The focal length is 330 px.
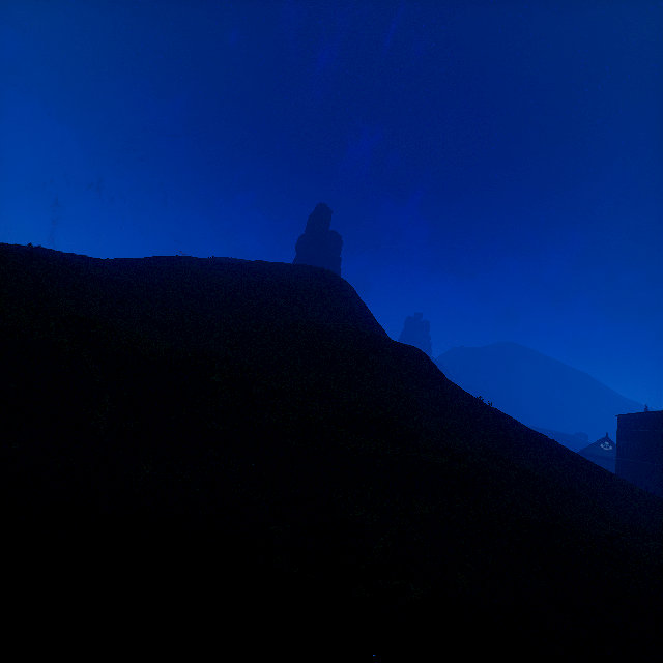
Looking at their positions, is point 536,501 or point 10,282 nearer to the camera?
point 10,282

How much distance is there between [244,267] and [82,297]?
935 inches

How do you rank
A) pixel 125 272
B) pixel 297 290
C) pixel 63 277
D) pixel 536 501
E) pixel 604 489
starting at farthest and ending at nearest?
pixel 297 290 > pixel 125 272 > pixel 604 489 > pixel 63 277 > pixel 536 501

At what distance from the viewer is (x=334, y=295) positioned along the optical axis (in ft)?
140

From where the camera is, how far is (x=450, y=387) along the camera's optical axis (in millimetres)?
31000

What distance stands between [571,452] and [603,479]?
3.92 metres

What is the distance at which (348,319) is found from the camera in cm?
3966

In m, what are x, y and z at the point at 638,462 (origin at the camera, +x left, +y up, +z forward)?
(-39.52, -16.86, 42.66)

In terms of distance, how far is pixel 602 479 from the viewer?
26234 mm

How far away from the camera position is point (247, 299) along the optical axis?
102ft

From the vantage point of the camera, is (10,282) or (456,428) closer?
(10,282)

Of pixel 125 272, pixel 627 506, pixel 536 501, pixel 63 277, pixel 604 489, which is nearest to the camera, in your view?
pixel 536 501

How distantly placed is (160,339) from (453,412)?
23101 mm

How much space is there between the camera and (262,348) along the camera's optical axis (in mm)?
22953

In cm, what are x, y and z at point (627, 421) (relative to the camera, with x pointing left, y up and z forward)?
(-4171, -1264, 4675)

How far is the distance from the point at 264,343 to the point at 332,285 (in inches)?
862

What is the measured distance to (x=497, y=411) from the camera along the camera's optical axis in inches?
1288

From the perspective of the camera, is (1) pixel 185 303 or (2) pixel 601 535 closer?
(2) pixel 601 535

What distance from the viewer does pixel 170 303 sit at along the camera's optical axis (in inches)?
1035

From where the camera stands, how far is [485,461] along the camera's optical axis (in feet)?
66.6

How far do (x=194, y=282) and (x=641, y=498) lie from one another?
136ft

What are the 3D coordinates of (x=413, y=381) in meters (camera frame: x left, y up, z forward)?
(-6.89, -4.20, 27.72)

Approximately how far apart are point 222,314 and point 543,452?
29.5 meters
